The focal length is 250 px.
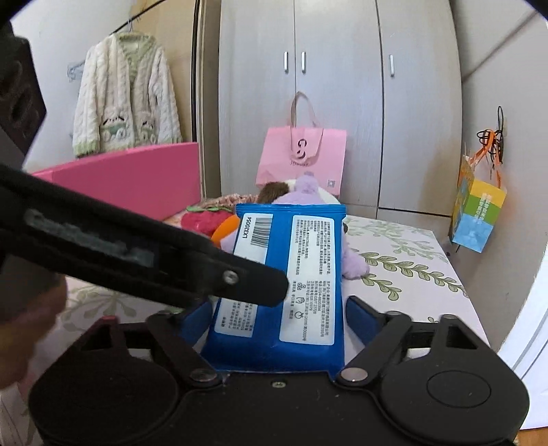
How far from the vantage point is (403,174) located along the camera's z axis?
2.943ft

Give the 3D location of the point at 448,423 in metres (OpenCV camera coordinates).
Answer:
(0.033, 0.036, 0.032)

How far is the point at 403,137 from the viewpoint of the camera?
0.844 meters

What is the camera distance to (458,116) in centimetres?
73.7

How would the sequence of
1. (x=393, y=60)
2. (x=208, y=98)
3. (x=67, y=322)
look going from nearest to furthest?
(x=67, y=322) < (x=393, y=60) < (x=208, y=98)

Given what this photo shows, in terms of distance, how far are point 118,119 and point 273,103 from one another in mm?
667

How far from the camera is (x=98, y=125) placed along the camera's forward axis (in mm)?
767

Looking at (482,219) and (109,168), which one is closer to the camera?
(109,168)

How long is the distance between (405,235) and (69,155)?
174.7cm

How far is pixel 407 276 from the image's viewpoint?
0.207 m

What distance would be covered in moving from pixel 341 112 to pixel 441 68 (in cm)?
48.7

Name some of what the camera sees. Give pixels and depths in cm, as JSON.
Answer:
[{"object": "pink box", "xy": [136, 178], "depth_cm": 28.4}, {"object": "floral table", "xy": [411, 271], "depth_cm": 21.4}, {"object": "blue wipes packet", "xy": [309, 257], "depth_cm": 15.0}]

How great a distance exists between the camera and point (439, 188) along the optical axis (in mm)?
873

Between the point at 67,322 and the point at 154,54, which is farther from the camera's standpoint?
the point at 154,54

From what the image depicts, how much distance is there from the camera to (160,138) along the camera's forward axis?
1054 millimetres

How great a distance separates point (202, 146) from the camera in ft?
3.958

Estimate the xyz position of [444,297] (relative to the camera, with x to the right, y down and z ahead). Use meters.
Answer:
(0.134, 0.045, 0.172)

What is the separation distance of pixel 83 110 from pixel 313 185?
1067 millimetres
